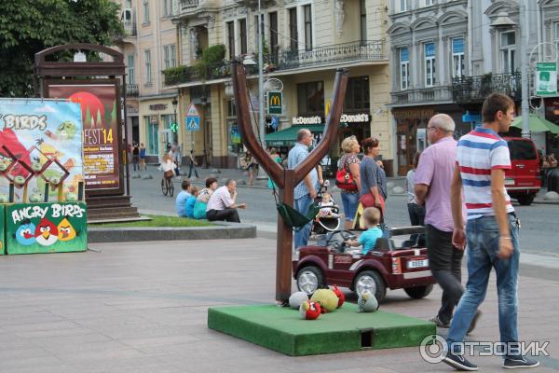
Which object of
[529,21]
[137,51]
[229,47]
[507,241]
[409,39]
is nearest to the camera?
[507,241]

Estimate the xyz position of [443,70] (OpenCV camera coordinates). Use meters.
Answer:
(6.65, -4.72, 46.25)

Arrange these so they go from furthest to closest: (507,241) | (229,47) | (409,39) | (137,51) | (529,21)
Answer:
(137,51) > (229,47) > (409,39) > (529,21) > (507,241)

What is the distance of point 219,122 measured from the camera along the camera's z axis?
63938 millimetres

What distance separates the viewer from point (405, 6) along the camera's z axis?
4862 centimetres

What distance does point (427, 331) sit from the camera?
8719 mm

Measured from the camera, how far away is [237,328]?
9.15m

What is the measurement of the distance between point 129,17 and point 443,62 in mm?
33655

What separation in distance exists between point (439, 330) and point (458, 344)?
5.50 ft

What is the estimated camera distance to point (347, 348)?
27.7 ft

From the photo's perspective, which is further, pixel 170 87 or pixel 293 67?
pixel 170 87

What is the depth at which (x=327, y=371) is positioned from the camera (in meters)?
7.77

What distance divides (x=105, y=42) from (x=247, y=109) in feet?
81.9

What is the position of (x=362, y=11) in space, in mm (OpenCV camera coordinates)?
(3821, -8005, 52094)

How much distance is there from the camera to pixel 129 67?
75812 mm

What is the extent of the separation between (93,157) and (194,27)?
46467mm

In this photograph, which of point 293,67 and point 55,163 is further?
point 293,67

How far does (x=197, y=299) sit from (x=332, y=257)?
144 cm

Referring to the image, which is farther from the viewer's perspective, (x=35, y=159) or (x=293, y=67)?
(x=293, y=67)

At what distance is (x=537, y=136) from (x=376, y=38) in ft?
39.0

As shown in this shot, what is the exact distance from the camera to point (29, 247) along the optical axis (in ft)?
55.9

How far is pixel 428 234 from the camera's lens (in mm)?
9430

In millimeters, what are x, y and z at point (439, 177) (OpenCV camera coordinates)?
(1358, -75, 9664)
